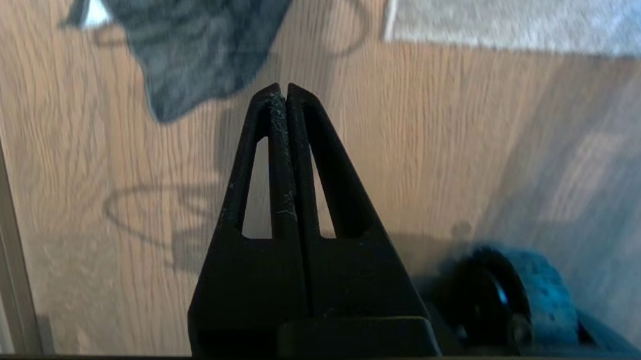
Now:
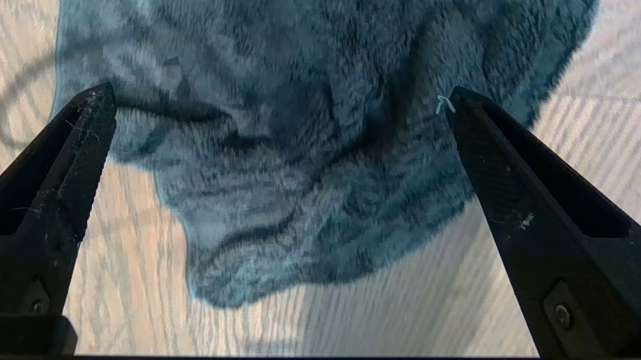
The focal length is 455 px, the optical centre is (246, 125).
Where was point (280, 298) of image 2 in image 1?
[197, 113]
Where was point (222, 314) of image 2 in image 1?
[165, 131]
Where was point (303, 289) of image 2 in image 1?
[210, 104]
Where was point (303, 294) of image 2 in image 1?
[210, 108]
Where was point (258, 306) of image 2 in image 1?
[185, 121]
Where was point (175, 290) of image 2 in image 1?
[138, 118]
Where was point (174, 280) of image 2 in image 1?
[137, 111]
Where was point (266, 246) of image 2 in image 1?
[184, 66]
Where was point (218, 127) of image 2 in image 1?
[156, 0]
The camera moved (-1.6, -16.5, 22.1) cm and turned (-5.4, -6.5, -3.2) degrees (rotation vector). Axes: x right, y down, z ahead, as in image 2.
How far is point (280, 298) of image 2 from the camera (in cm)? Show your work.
Same point in image 1: (197, 113)
Lens distortion: small
With the camera's turn undone = (197, 113) rotated by (5.4, 6.5, 3.2) degrees = (251, 69)
Disparity in y = 69 - 298 = -229 px
Pixels from centre = 69 - 125 = -56 px
Depth = (focal length × move down - pixels from centre × move ahead) / disparity = (455 × (-16.5) - (-56) × 22.1) / (-229) = (-7507.5 - (-1237.6)) / (-229) = -6269.9 / (-229) = 27.4 cm
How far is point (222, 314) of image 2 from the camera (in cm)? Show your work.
Same point in image 1: (165, 131)
Lens distortion: small
With the camera's turn undone = (165, 131) rotated by (5.4, 6.5, 3.2) degrees = (218, 85)
Disparity in y = 85 - 314 = -229 px
Pixels from centre = 85 - 125 = -40 px
Depth = (focal length × move down - pixels from centre × move ahead) / disparity = (455 × (-16.5) - (-40) × 22.1) / (-229) = (-7507.5 - (-884)) / (-229) = -6623.5 / (-229) = 28.9 cm
